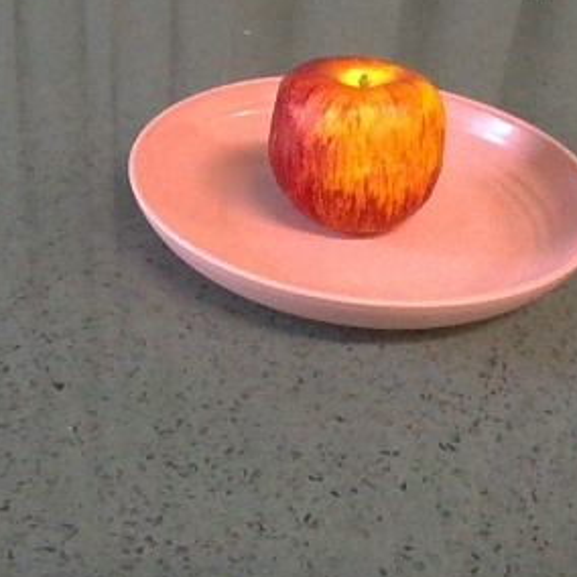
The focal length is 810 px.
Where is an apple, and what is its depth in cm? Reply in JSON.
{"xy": [358, 145], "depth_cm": 30.3}
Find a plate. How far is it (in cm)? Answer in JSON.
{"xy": [502, 246], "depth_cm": 32.8}
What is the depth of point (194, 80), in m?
0.506
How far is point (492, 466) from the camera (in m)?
0.238
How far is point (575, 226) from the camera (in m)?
0.313
